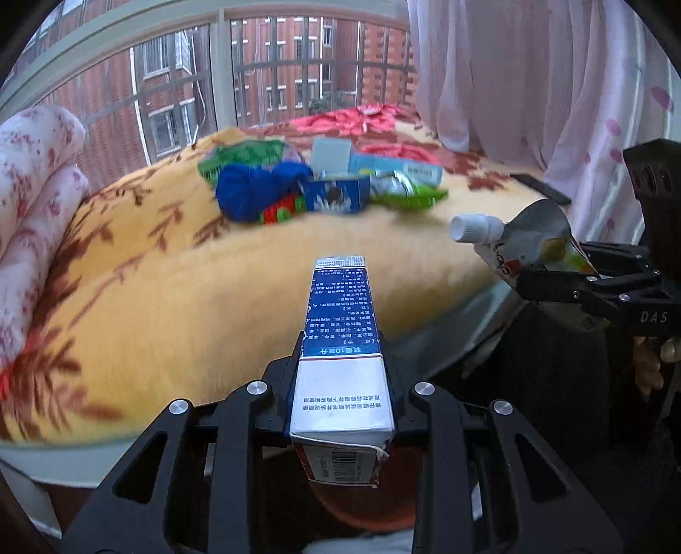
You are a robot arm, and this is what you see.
(1) Depth of pixel column 500, row 197 from the viewer?
Solution: 0.374 m
(2) How far is the bed seen at column 179, row 298 from where the picture was taken?
Solution: 0.207 m
(3) What depth does the camera see pixel column 183, row 108 at?
Solution: 0.577 m
(4) How far from the camera would you say pixel column 309, row 283 is?
Solution: 0.223 m
(5) How far into the scene is pixel column 422, row 76, counting from the camera?
Solution: 0.567 m
(6) I need to know which is nearer the camera, pixel column 487, row 276 or the box seen at column 340, row 341.
Solution: the box seen at column 340, row 341
(7) Could you estimate how much farther pixel column 469, row 113 is from the camera than pixel column 277, row 287?
Solution: 0.358 m
(8) Measure the straight-line distance from the bed seen at column 179, row 298 to pixel column 422, row 76.
Solution: 0.795 m
